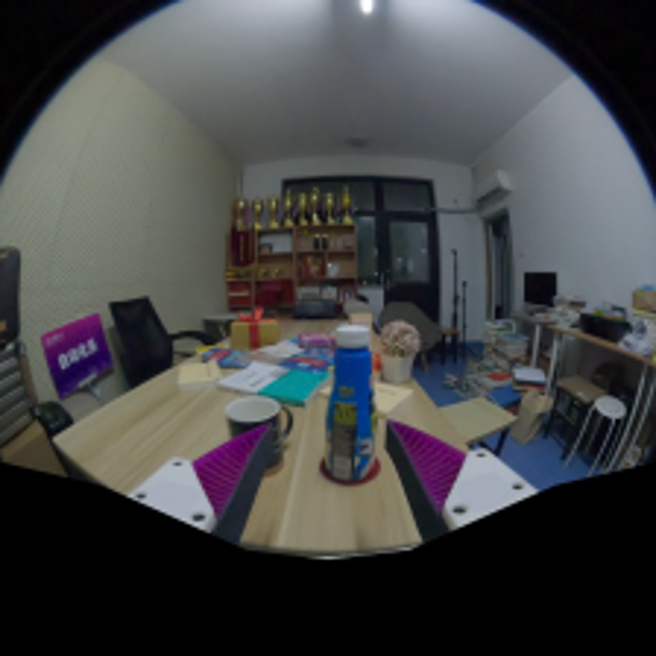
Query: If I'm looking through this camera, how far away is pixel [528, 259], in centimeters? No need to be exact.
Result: Approximately 223 centimeters
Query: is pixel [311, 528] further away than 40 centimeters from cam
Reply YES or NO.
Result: NO
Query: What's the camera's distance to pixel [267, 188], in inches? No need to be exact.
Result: Approximately 135 inches
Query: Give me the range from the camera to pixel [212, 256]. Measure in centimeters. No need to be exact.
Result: Approximately 293 centimeters
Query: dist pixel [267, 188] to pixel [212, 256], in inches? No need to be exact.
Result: Approximately 56 inches
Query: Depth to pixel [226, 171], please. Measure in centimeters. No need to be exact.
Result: Approximately 290 centimeters
